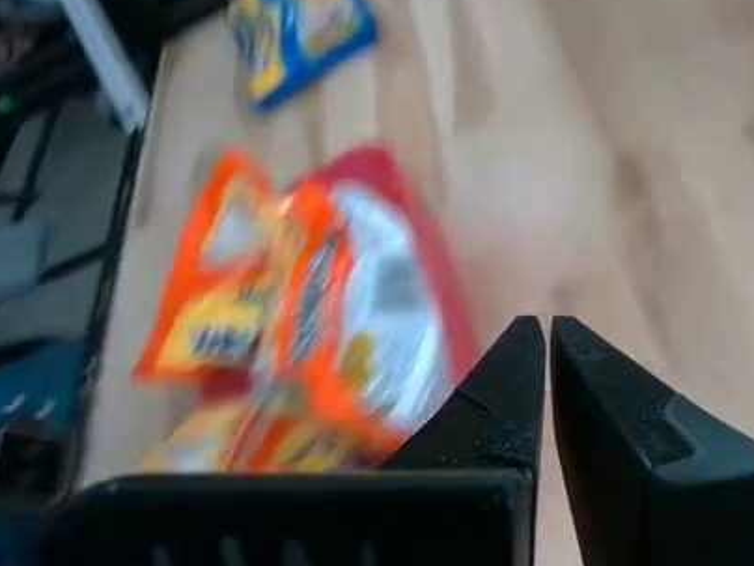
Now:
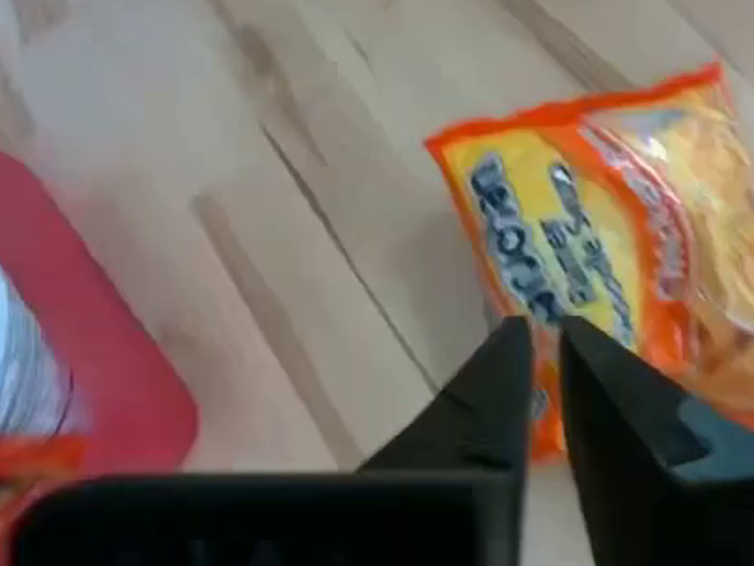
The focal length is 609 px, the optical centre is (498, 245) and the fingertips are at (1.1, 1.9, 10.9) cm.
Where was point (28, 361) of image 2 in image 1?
[437, 385]
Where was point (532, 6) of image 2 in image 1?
out of view
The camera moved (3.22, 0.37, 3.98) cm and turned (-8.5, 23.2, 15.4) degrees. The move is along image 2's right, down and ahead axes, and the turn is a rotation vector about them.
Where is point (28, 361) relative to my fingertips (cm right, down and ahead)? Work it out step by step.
Match in image 1: (437, 385)
Lens distortion: small
Without the rotation = (437, 385) rotated by (8.5, -23.2, -15.4) degrees = (204, 351)
Disparity in x = 204 - 28 = 176 px
Pixels from centre = 204 - 498 = -294 px
Depth = (focal length * move right - pixels from centre * move ahead) / disparity = (609 * 3.22 - (-294) * 3.98) / 176 = (1960.98 - (-1170.12)) / 176 = 3131.1 / 176 = 17.8 cm
Right of the camera ≈ -13.9 cm
Down from the camera ≈ 3.5 cm
From the fingertips = (right, down, depth) - fingertips = (-13.9, 3.5, 17.8) - (1.1, 1.9, 10.9) = (-15.0, 1.6, 6.9) cm
Would the fingertips close on that exact spot? no
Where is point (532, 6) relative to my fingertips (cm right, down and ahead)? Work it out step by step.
Match in image 1: out of view, so can't triangulate
Depth ≈ 26.9 cm
Right of the camera = (x - centre x) * depth / focal length = (532 - 498) * 26.9 / 609 = 1.5 cm
Down from the camera = (y - centre y) * depth / focal length = (6 - 245) * 26.9 / 609 = -10.6 cm
From the fingertips = (right, down, depth) - fingertips = (1.5, -10.6, 26.9) - (1.1, 1.9, 10.9) = (0.4, -12.5, 16.0) cm
Would the fingertips close on that exact spot? no
